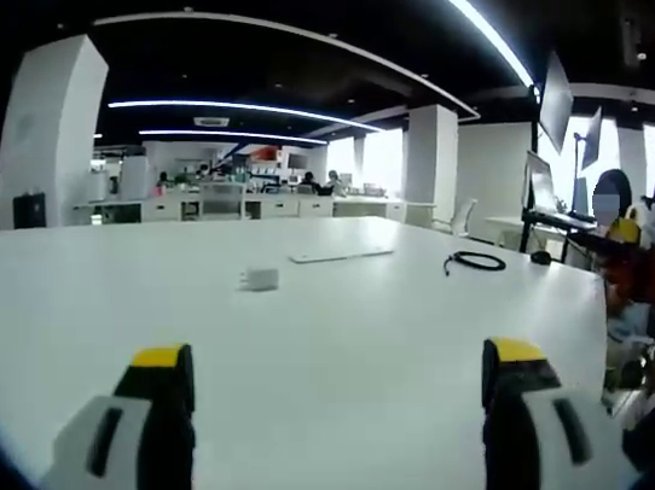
<question>How far away does the surface at (311, 235) sit from the point where this was shot?
Options: 20.6 in | 86.2 in | 53.5 in | 33.2 in</question>
<answer>33.2 in</answer>
<question>How far away does the surface at (111, 214) sit from the point where this was shot?
Options: 75.7 in | 444.2 in | 246.3 in | 136.5 in</question>
<answer>75.7 in</answer>
<question>How far away does the surface at (425, 149) sit from the point where this was shot?
Options: 170.6 in | 59.5 in | 35.2 in | 100.8 in</question>
<answer>170.6 in</answer>
